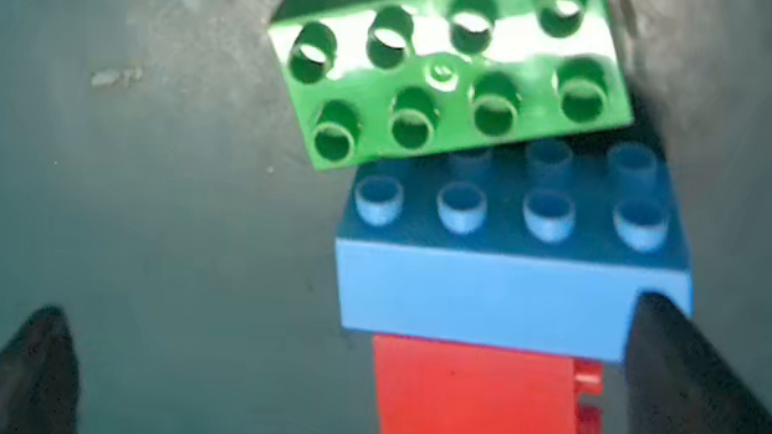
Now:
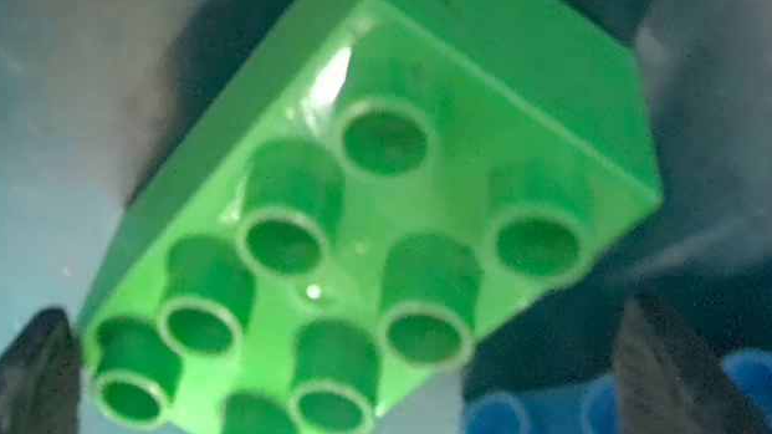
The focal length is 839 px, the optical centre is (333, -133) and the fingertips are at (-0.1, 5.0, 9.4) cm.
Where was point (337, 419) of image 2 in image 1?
[409, 140]
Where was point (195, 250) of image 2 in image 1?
[395, 14]
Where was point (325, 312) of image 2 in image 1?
[438, 93]
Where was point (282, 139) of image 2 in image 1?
out of view
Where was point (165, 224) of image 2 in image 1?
[395, 2]
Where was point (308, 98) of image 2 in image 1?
out of view
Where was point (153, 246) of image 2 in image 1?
[379, 9]
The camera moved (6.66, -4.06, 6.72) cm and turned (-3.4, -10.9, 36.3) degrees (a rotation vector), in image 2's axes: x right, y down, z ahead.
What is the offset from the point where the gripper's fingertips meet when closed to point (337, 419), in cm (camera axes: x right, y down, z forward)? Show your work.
Match in image 1: (409, 140)
Lens distortion: small
With the camera's turn undone = (409, 140) rotated by (3.4, 10.9, -36.3) degrees = (702, -49)
Parallax in y = -49 − 419 = -468 px
Pixels from centre = -49 − (-133) = 84 px
Depth = (focal length × move down − pixels from centre × move ahead) / parallax = (839 × (-4.06) − 84 × 6.72) / (-468) = (-3406.34 − 564.48) / (-468) = -3970.82 / (-468) = 8.5 cm
Right of the camera ≈ 0.0 cm
Down from the camera ≈ 5.3 cm
From the fingertips = (right, down, depth) − fingertips = (0.0, 5.3, 8.5) − (-0.1, 5.0, 9.4) = (0.1, 0.3, -0.9) cm
Would the fingertips close on that exact spot? yes
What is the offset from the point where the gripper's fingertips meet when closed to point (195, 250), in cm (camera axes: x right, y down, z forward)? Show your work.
Match in image 1: (395, 14)
Lens distortion: small
With the camera's turn undone = (395, 14) rotated by (3.4, 10.9, -36.3) degrees = (612, -146)
Parallax in x = 612 − 195 = 417 px
Pixels from centre = 612 − 333 = 279 px
Depth = (focal length × move right − pixels from centre × move ahead) / parallax = (839 × 6.66 − 279 × 6.72) / 417 = (5587.74 − 1874.88) / 417 = 3712.86 / 417 = 8.9 cm
Right of the camera ≈ -1.5 cm
Down from the camera ≈ 3.8 cm
From the fingertips = (right, down, depth) − fingertips = (-1.5, 3.8, 8.9) − (-0.1, 5.0, 9.4) = (-1.4, -1.2, -0.5) cm
Would the fingertips close on that exact spot? maybe
